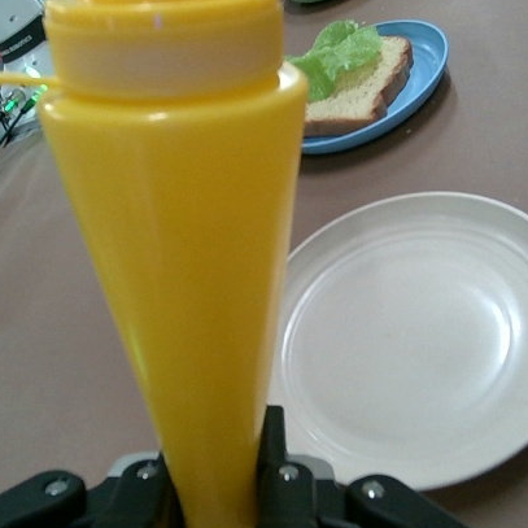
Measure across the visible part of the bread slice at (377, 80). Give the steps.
Real span ≈ 12.5 cm
Edges: (318, 135), (412, 50)
Apparent span = √((412 - 318)² + (135 - 50)²) = 127 px
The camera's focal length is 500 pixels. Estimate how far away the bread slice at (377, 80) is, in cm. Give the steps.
Distance from the camera = focal length × real span / apparent span = 500 × 12.5 / 127 = 49.2 cm
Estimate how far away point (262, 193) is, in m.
0.07
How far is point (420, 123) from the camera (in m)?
0.44
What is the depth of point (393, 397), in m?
0.28
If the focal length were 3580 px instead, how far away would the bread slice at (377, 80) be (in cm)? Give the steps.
Distance from the camera = focal length × real span / apparent span = 3580 × 12.5 / 127 = 352.4 cm
